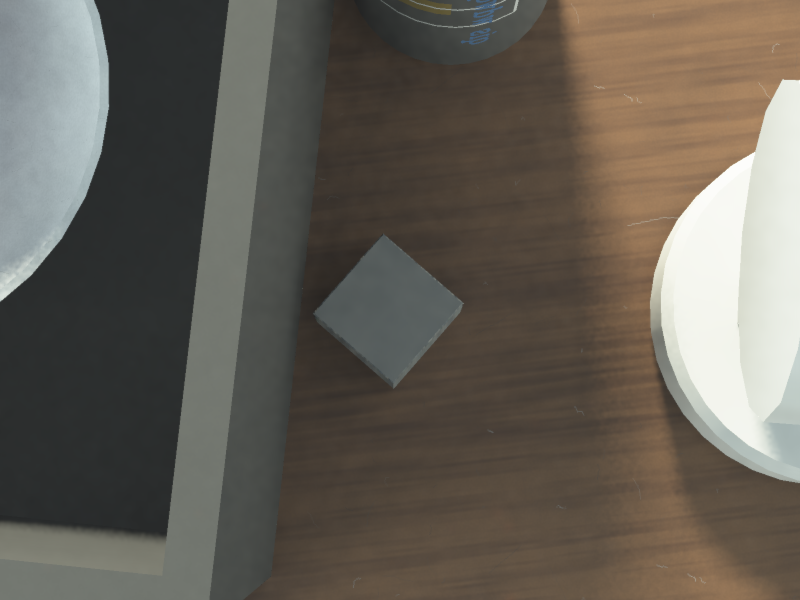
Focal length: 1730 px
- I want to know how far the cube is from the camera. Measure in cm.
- About 62.1cm.
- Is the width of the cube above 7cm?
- No.
